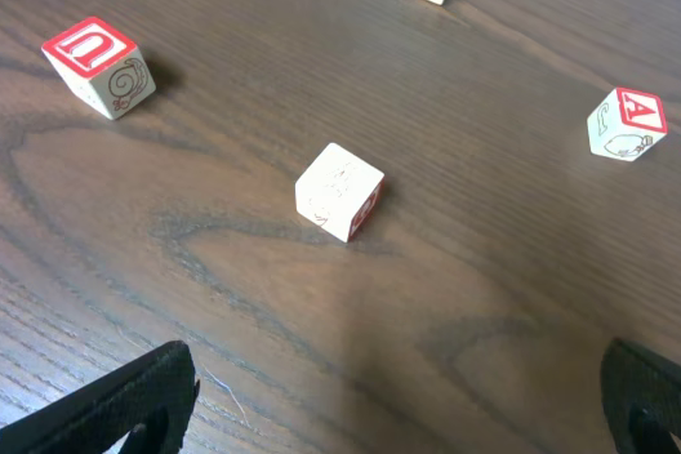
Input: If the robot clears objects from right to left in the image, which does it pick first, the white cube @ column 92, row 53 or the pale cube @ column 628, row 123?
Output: the pale cube
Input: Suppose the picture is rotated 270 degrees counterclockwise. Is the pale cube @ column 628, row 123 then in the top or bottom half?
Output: bottom
